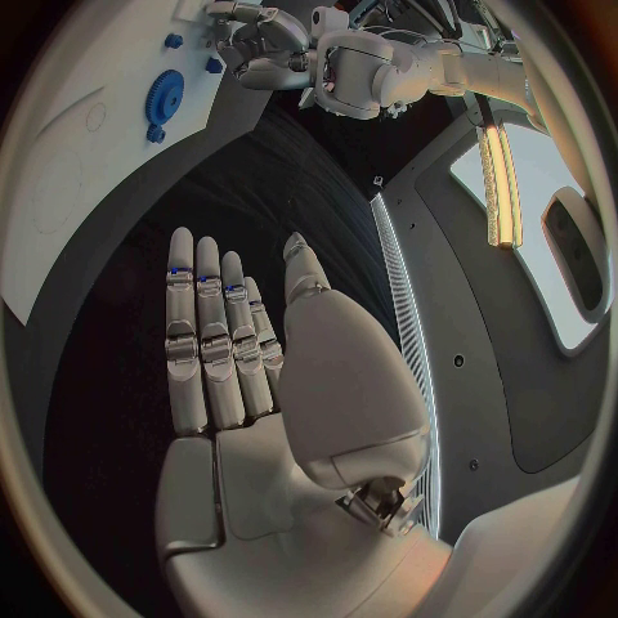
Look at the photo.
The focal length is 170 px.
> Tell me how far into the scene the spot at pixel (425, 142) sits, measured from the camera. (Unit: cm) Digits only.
184.4
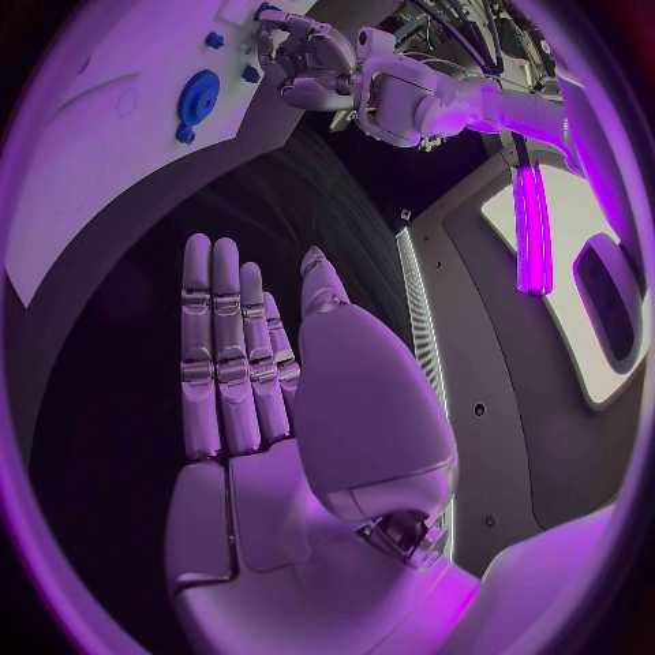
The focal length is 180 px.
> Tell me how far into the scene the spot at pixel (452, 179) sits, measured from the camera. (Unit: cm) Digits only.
201.0
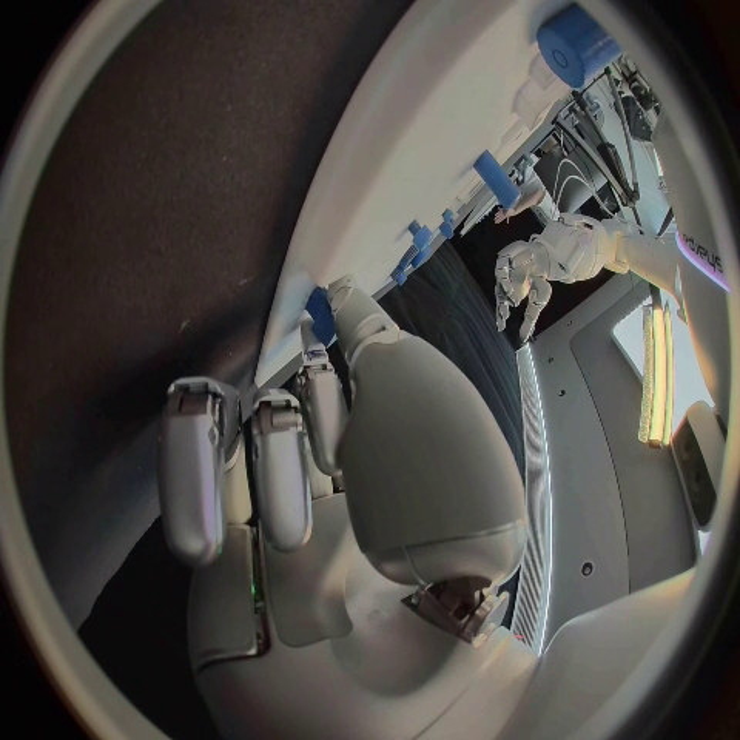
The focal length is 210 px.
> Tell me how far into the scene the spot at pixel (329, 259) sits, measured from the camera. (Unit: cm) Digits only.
7.7
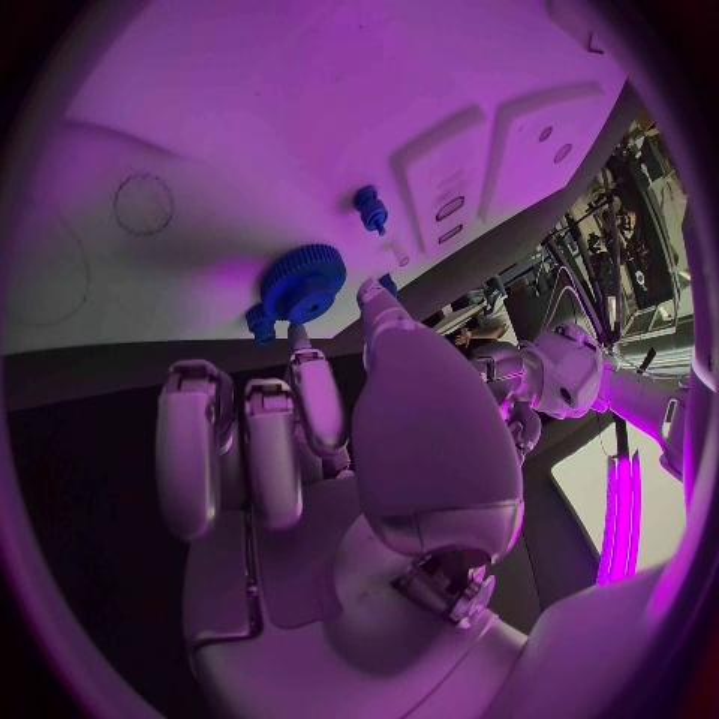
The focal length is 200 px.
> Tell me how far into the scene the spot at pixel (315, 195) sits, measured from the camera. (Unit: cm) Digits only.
8.4
